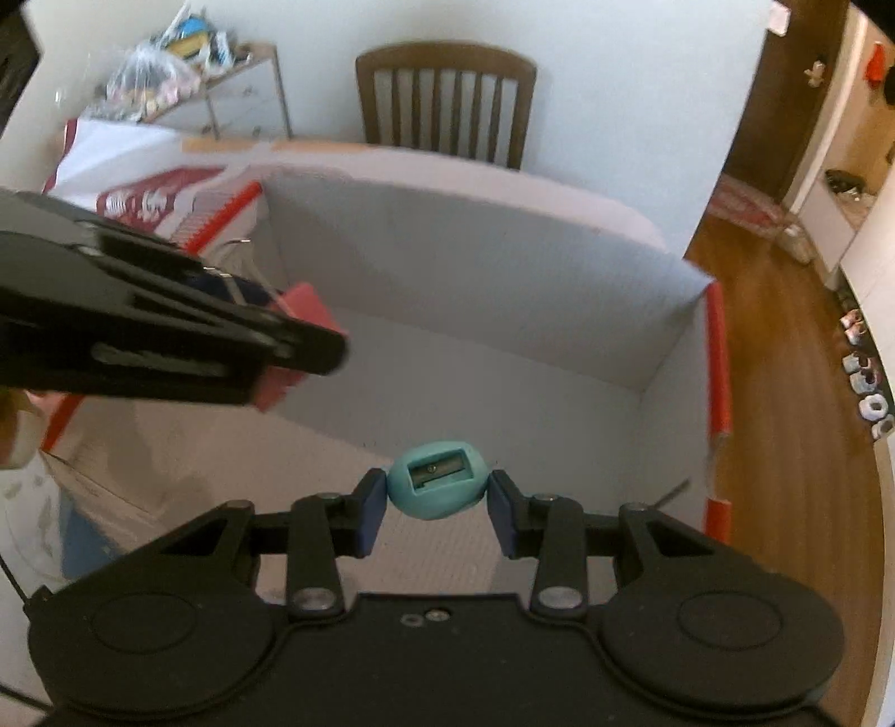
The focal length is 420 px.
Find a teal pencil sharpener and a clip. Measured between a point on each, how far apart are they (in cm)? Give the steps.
Teal pencil sharpener: pixel (434, 487), depth ≈ 12.5 cm
Clip: pixel (309, 303), depth ≈ 17.3 cm
Difference across the image ≈ 8.6 cm
Depth difference = 17.3 - 12.5 = 4.8 cm
Distance = √(difference across the image² + depth difference²) = √(8.6² + 4.8²) = 9.8 cm
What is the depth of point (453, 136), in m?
1.01
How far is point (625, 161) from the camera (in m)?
0.92
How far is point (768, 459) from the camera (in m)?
1.02
